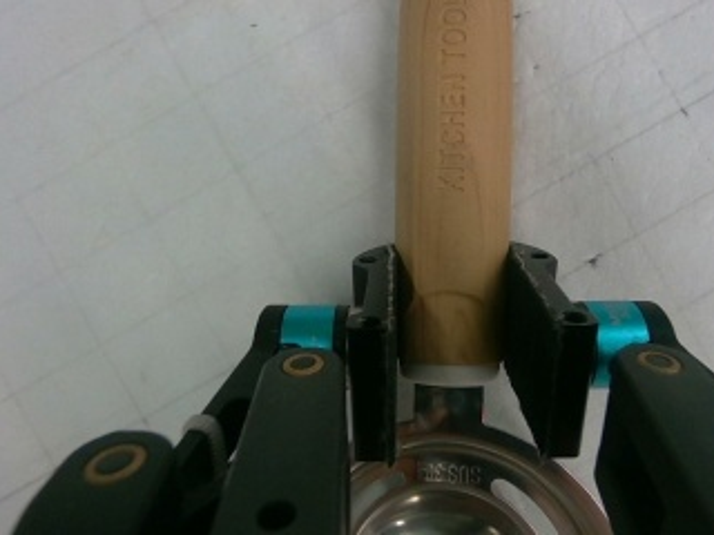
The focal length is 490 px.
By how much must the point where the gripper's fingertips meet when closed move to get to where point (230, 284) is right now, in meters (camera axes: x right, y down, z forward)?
(-0.047, -0.003, 0.001)

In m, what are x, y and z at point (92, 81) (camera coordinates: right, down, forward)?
(-0.060, -0.043, 0.116)

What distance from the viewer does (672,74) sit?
102 mm

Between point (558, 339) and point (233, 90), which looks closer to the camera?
point (558, 339)

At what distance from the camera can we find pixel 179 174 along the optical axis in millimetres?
114

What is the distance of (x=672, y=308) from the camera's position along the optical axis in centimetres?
10.1

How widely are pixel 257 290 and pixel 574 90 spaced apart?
8.4 centimetres

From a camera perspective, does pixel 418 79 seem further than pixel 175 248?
No

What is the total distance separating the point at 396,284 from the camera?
0.084 metres

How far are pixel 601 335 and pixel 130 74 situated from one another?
0.113m

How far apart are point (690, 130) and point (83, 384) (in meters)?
0.148

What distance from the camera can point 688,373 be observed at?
0.191ft

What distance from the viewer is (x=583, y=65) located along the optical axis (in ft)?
0.341

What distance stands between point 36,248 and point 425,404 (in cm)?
9.5

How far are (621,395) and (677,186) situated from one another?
0.209ft

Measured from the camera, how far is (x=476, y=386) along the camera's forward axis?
0.280 ft

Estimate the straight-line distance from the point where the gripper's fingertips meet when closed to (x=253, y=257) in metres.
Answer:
0.042

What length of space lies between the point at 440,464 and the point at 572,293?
0.048 metres

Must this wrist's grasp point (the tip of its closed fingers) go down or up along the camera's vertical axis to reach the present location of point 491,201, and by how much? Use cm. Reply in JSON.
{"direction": "up", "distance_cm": 1.8}

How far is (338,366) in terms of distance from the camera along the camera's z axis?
65 mm

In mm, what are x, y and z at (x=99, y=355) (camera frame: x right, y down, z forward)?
(-58, 20, 115)

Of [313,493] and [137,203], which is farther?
[137,203]

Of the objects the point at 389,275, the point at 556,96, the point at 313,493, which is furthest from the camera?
the point at 556,96

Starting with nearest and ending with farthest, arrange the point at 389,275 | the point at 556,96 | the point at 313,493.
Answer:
the point at 313,493
the point at 389,275
the point at 556,96

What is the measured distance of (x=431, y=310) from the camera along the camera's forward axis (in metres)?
0.085

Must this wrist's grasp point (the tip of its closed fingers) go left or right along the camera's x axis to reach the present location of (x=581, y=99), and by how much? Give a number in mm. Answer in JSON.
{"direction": "right", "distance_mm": 31}

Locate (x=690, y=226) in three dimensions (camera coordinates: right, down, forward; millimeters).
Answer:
(74, -9, 101)
